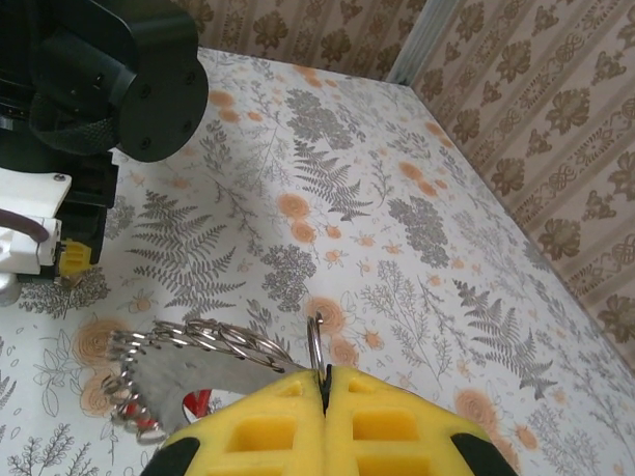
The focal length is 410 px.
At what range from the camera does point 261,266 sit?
0.412 meters

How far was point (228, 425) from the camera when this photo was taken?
0.067 m

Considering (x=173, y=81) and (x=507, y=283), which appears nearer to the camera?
(x=173, y=81)

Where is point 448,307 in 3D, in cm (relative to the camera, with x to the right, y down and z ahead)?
(15.2, 8.1, 47.0)

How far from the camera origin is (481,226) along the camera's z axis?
1.991 feet

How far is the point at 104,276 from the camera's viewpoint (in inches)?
13.57

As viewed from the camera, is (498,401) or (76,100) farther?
(498,401)

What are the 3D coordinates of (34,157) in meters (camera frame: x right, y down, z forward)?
(-0.159, -0.046, 0.226)

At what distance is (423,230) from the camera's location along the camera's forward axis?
548 millimetres

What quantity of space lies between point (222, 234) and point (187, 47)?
0.256 m

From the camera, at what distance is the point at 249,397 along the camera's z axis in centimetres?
7.7

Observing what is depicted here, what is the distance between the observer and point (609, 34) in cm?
55.9

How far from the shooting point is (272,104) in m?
0.619

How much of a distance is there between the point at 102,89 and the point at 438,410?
176mm

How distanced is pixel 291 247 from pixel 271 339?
0.374 ft

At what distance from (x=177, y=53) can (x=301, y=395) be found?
0.163 metres

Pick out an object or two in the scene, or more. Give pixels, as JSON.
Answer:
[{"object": "keyring", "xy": [315, 344]}, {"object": "grey key", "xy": [175, 386]}]
